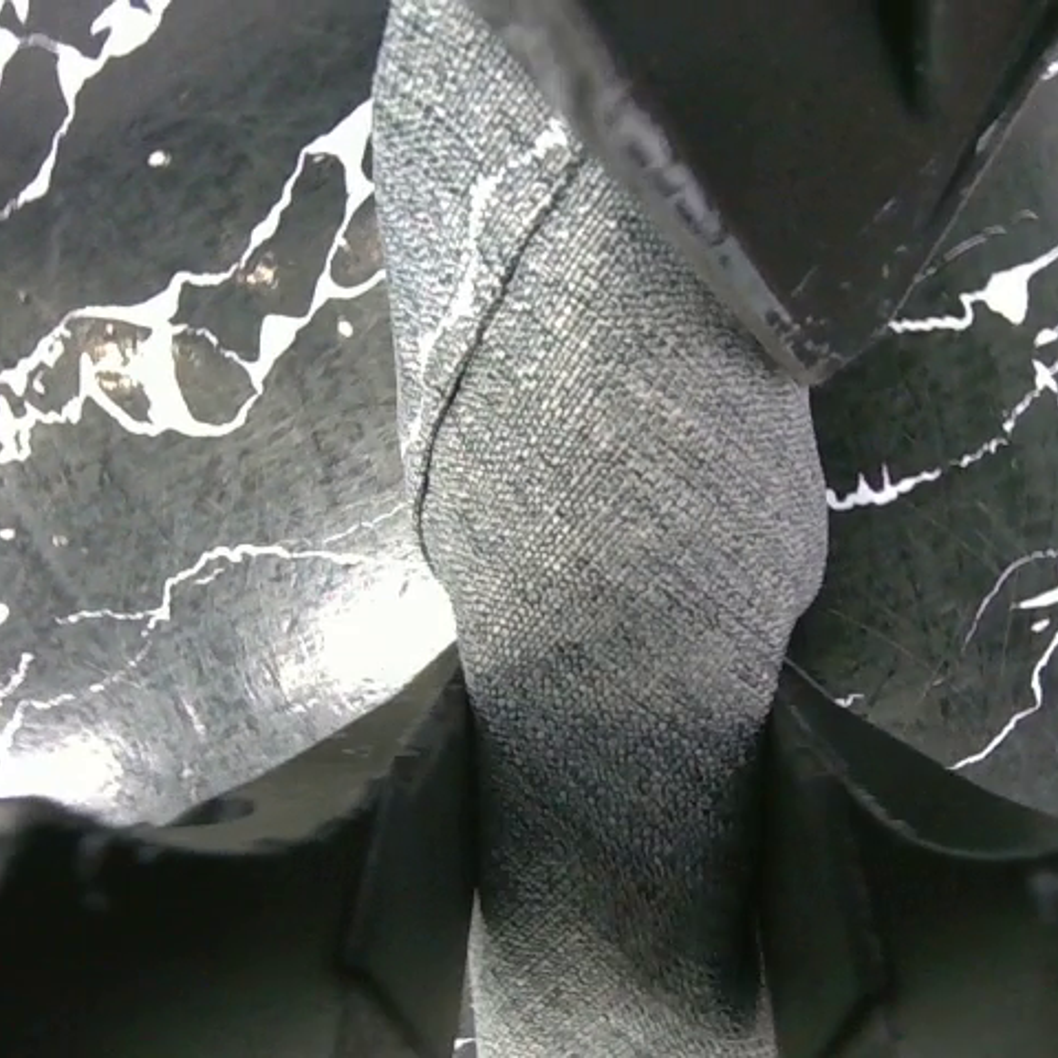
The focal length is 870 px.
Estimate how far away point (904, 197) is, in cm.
8.3
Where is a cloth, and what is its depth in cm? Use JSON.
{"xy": [611, 468], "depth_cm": 10.1}
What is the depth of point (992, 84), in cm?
7.7
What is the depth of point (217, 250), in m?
0.141
